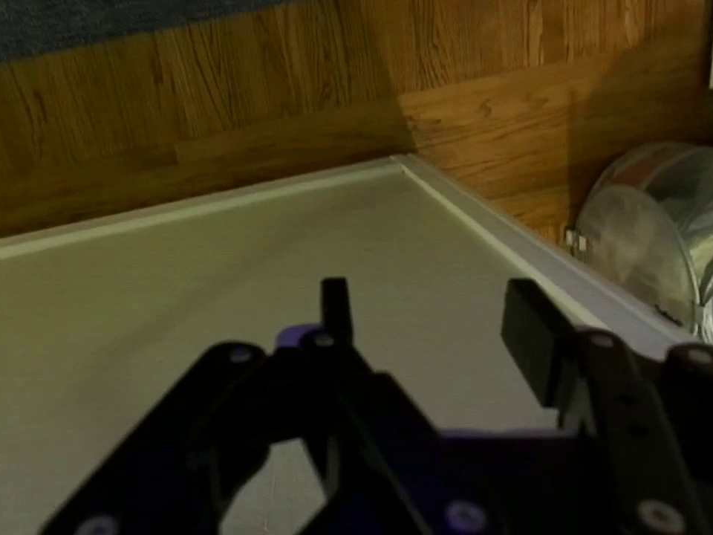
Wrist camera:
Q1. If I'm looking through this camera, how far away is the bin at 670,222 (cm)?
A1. The bin at 670,222 sits about 118.6 centimetres away.

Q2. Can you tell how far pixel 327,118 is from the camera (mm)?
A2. Roughly 1309 millimetres.

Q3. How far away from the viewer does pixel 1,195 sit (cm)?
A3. It's 124.7 centimetres away.

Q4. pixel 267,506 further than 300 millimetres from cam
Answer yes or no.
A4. Yes.

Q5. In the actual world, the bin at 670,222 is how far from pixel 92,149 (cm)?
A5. My estimate is 129.1 centimetres.

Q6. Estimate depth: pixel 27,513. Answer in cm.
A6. Depth: 44.4 centimetres.

